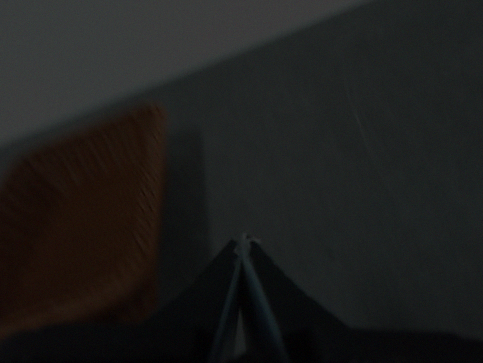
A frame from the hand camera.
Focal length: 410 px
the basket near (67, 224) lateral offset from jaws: 0.193 m to the left
